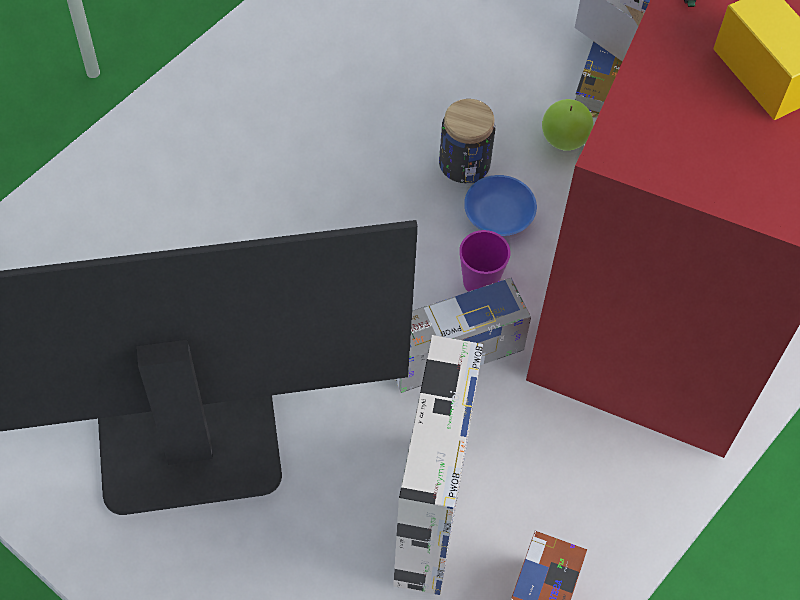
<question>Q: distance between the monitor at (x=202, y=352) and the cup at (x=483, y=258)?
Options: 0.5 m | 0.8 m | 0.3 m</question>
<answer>0.5 m</answer>
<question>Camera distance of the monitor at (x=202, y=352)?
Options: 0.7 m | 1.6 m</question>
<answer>1.6 m</answer>
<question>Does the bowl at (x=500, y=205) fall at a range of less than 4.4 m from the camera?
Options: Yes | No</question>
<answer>Yes</answer>
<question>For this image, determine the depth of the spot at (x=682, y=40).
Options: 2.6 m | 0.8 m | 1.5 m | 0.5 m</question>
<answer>1.5 m</answer>
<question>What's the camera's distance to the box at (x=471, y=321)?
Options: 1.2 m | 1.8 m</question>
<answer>1.8 m</answer>
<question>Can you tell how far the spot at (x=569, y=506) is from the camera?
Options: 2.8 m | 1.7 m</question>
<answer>1.7 m</answer>
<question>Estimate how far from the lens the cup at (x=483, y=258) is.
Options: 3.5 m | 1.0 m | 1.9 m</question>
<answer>1.9 m</answer>
